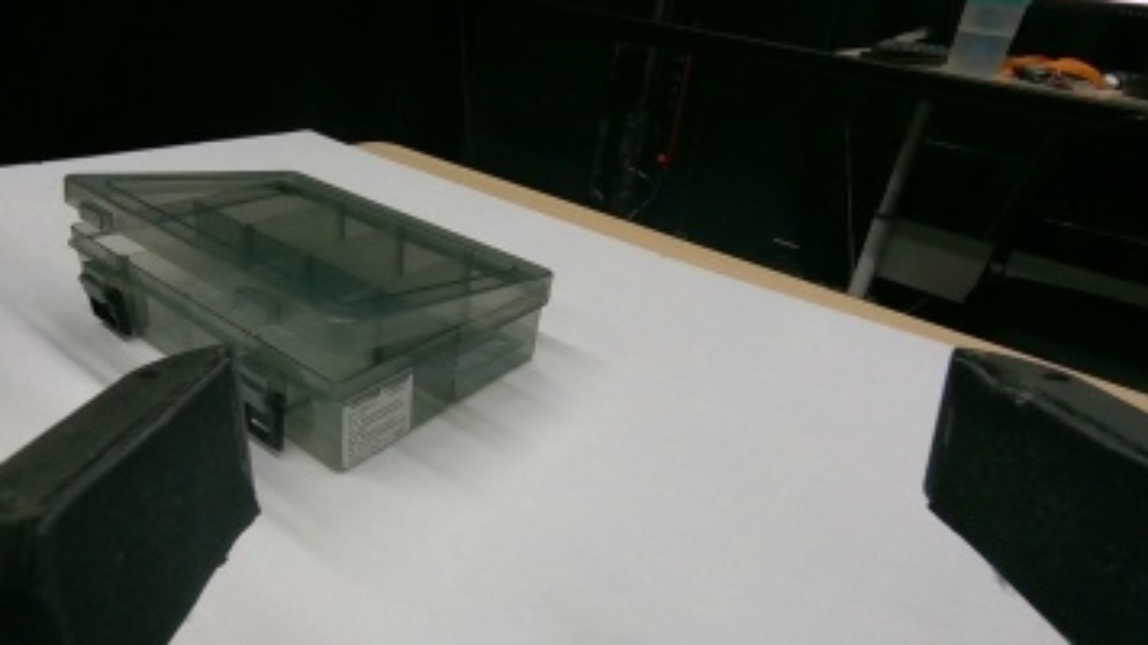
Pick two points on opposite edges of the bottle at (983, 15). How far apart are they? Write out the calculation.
Physical size ≈ 8.2 cm
Edges: (965, 7), (1014, 30)
Size in the image = sqrt((1014 - 965)^2 + (30 - 7)^2) = 54 px
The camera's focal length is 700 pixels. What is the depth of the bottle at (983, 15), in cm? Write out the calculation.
Depth = focal length * physical size / size in the image = 700 * 8.2 / 54 = 106.3 cm
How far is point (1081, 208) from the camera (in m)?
1.003
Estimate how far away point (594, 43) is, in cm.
169.0
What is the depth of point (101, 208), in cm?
31.3
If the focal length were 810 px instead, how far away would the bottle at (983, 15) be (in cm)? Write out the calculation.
Depth = focal length * physical size / size in the image = 810 * 8.2 / 54 = 123.0 cm
